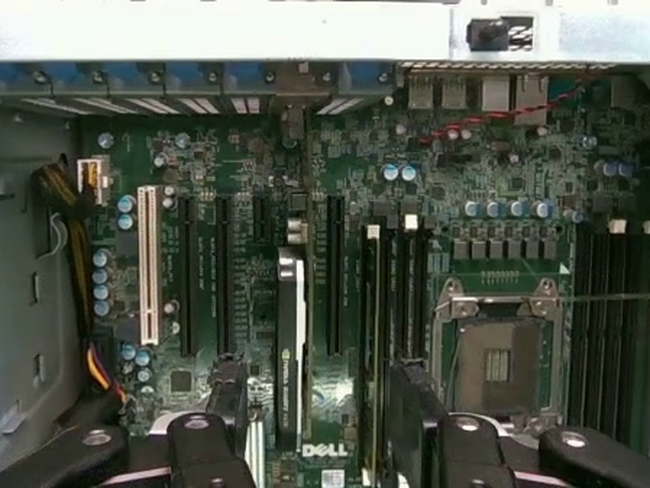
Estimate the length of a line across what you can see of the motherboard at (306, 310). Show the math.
Actual span ≈ 27.4 cm
Endpoints: (101, 331), (583, 282)
Span in the image = √((583 - 101)² + (331 - 282)²) = 484 px
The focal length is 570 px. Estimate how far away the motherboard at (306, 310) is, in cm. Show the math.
Distance from the camera = focal length × actual span / span in the image = 570 × 27.4 / 484 = 32.3 cm
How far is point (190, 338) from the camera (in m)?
0.319
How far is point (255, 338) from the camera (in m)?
0.322
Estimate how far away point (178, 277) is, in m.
0.319
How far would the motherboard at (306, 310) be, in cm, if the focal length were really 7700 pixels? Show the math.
Distance from the camera = focal length × actual span / span in the image = 7700 × 27.4 / 484 = 435.9 cm
